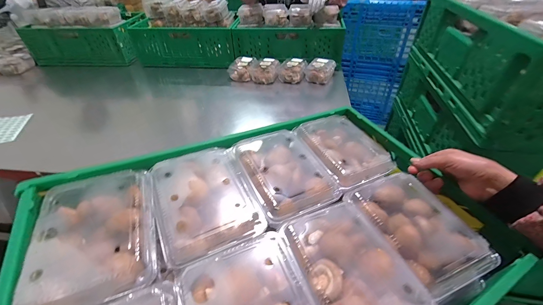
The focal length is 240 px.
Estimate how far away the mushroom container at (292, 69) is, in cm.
127.7
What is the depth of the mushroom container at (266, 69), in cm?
128.4
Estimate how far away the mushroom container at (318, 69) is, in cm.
125.6
